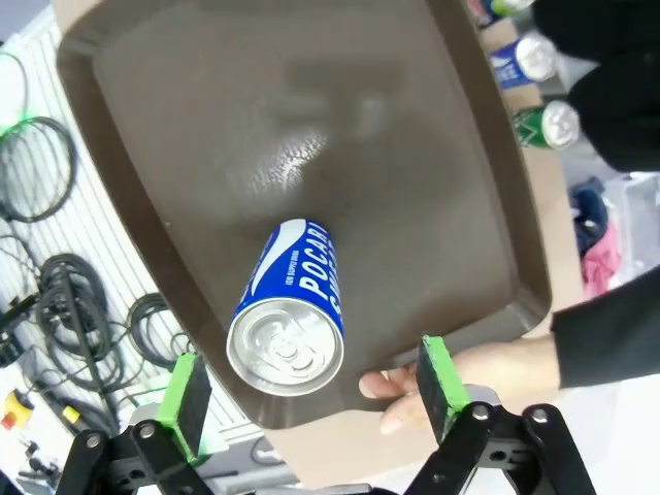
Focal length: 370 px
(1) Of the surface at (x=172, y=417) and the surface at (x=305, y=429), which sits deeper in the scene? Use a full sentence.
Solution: For the surface at (x=172, y=417) versus the surface at (x=305, y=429), the deeper object is the surface at (x=305, y=429).
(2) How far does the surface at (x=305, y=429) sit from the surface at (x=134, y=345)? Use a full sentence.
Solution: The distance of the surface at (x=134, y=345) from the surface at (x=305, y=429) is about 39.6 centimetres.
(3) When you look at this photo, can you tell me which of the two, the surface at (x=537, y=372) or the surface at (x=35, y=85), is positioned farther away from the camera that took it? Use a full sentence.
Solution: Given the surface at (x=537, y=372) and the surface at (x=35, y=85), the farther one from the lens is the surface at (x=35, y=85).
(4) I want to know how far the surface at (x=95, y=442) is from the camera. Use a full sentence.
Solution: The estimated depth of the surface at (x=95, y=442) from the camera is 7.9 centimetres.
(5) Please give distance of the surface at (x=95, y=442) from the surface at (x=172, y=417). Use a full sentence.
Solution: The straight-line distance between the surface at (x=95, y=442) and the surface at (x=172, y=417) is 2.5 centimetres.
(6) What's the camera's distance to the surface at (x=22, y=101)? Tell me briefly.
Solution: The surface at (x=22, y=101) is at a depth of 52.5 centimetres.
